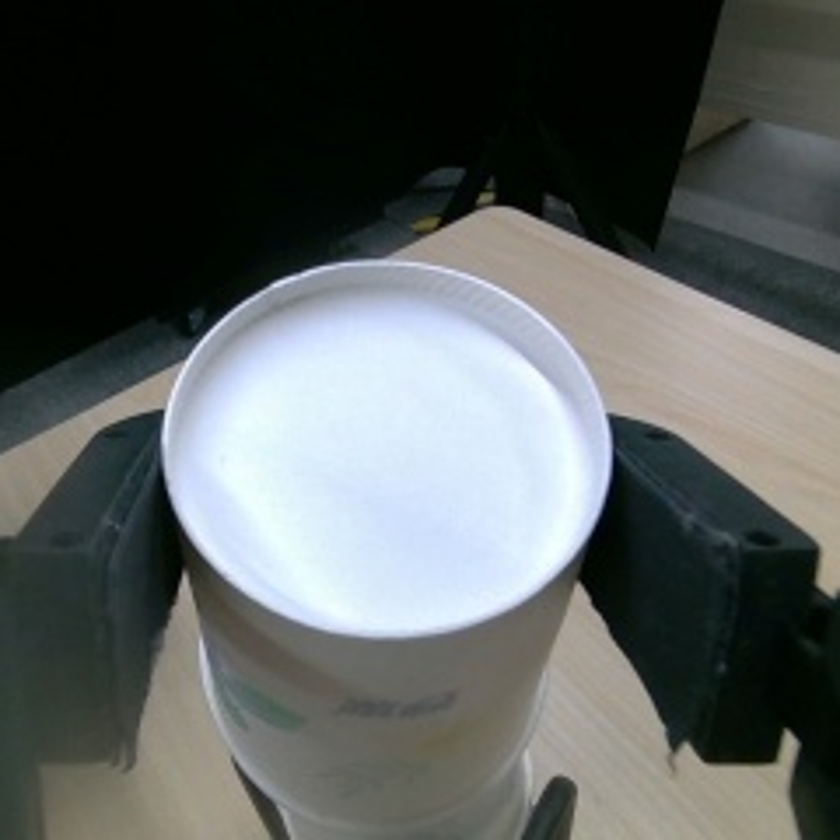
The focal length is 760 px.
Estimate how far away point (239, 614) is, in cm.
7.8
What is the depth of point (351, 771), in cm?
9.2
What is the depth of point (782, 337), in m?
0.478
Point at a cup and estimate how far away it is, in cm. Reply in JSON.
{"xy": [390, 449], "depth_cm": 8.6}
